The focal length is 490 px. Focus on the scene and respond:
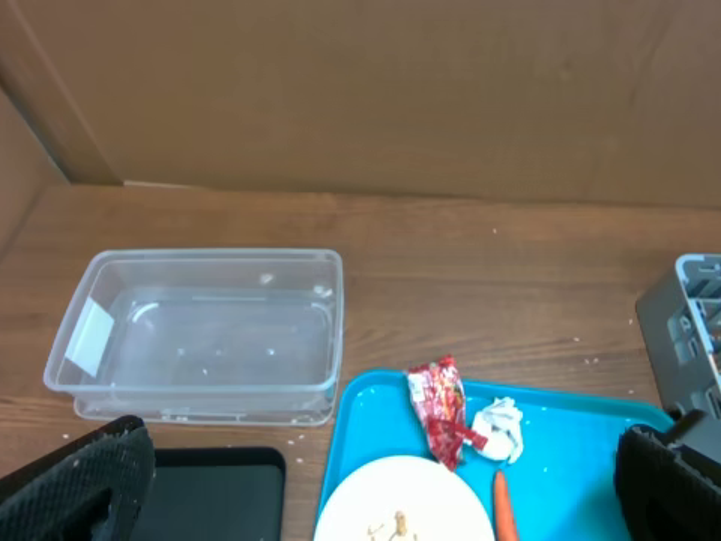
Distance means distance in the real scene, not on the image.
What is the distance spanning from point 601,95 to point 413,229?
1.055 feet

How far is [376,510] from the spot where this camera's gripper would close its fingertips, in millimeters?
485

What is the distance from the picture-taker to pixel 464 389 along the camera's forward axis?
0.604 meters

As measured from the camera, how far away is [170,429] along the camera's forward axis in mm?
598

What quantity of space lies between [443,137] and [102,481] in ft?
2.271

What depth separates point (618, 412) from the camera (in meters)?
0.577

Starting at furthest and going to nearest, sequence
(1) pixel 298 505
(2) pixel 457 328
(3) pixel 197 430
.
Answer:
(2) pixel 457 328, (3) pixel 197 430, (1) pixel 298 505

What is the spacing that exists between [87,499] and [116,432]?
1.2cm

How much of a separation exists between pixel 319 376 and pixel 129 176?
510 millimetres

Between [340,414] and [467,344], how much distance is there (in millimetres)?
194

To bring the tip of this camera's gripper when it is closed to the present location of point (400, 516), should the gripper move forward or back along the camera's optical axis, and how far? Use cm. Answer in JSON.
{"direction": "forward", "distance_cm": 42.2}

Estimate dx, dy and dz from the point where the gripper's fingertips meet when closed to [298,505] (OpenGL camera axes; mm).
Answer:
(-73, -226, -447)

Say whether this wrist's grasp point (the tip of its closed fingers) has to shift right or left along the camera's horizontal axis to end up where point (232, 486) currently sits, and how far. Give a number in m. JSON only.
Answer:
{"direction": "left", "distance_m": 0.148}

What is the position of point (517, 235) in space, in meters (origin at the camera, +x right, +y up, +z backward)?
(0.248, 0.056, -0.757)

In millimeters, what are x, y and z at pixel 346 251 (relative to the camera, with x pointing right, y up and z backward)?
(-21, 29, -750)

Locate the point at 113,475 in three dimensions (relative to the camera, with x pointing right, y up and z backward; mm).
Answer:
(-42, -35, -85)

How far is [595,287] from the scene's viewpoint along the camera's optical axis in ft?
2.279

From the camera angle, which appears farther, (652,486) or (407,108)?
(407,108)

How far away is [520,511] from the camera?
1.716 feet

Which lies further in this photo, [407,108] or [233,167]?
[233,167]

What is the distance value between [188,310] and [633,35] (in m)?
0.668

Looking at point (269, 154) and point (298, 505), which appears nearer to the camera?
point (298, 505)

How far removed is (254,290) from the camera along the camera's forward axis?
2.243 feet

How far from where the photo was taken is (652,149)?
2.260ft

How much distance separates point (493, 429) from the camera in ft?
1.798

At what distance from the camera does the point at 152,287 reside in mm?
683

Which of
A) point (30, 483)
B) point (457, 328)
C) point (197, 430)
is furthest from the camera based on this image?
point (457, 328)
